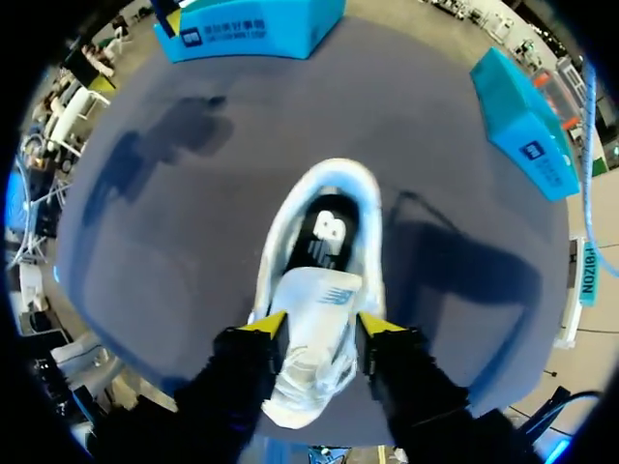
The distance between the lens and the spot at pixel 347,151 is 254 mm.
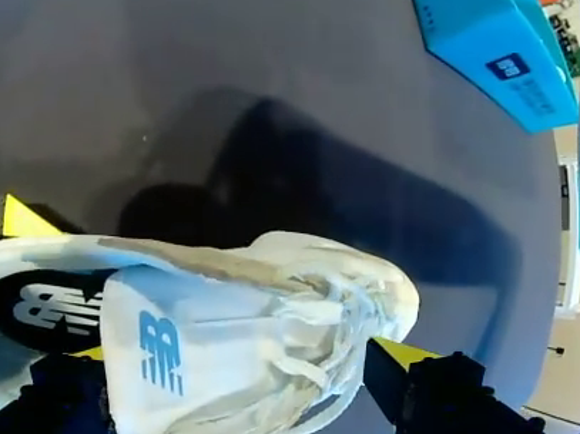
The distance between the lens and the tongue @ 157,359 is 86 mm.
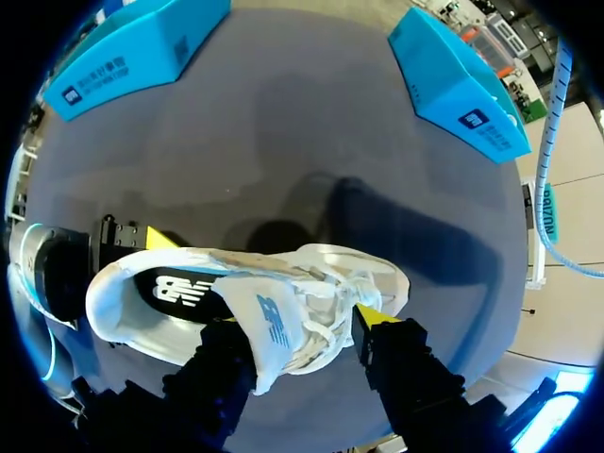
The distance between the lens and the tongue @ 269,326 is 88 mm.
